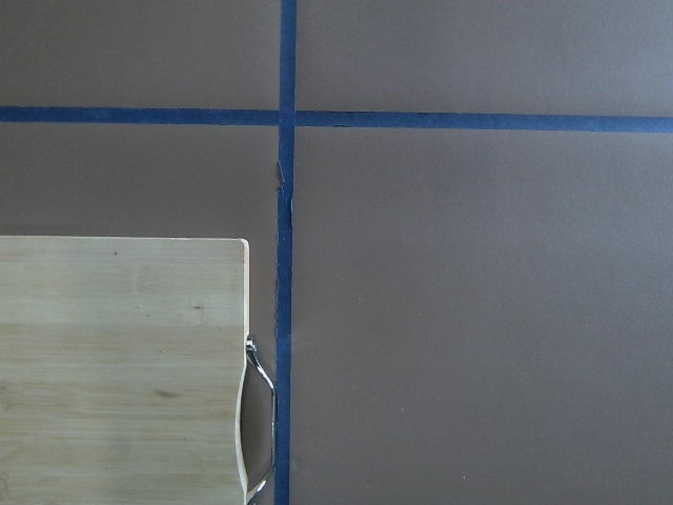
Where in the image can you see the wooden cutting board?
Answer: (117, 368)
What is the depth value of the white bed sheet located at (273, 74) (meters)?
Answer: I can't see the white bed sheet here.
